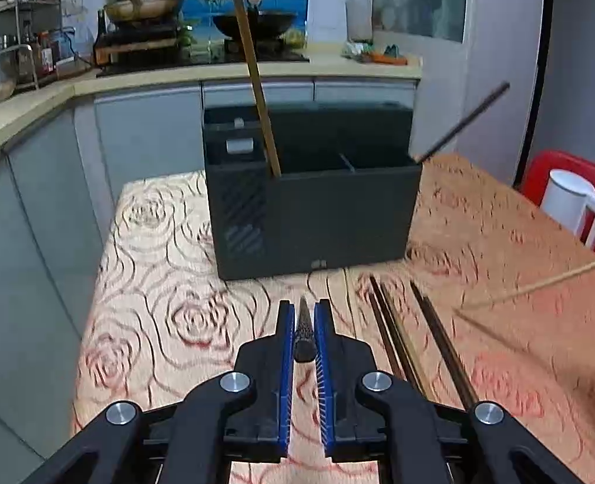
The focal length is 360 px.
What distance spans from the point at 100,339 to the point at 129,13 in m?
1.192

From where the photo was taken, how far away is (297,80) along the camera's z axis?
3.598 ft

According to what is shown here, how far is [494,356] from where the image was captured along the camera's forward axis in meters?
0.285

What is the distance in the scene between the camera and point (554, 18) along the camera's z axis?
1528 millimetres

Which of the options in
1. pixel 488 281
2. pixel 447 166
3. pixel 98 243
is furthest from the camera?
pixel 98 243

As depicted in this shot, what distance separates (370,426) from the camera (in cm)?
6.4

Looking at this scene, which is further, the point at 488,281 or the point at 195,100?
the point at 195,100

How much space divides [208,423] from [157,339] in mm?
268

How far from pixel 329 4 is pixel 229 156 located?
1.537 metres

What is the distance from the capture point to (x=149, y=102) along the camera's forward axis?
1.027m

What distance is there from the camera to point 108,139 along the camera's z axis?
41.73 inches

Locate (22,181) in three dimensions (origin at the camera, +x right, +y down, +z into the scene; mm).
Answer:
(-659, -135, 673)

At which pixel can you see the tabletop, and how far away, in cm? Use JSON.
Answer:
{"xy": [563, 339], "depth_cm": 29.2}

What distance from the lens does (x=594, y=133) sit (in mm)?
1526

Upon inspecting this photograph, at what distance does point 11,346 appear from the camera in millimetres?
565

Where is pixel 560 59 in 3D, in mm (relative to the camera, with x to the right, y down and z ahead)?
(1658, -1120, 1614)

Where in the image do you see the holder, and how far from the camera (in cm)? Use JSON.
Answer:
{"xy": [318, 210], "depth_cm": 34.2}

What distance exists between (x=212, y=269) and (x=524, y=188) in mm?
974

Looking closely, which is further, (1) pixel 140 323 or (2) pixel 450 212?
(2) pixel 450 212

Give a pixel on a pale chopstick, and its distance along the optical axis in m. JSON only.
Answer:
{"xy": [543, 285], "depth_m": 0.355}
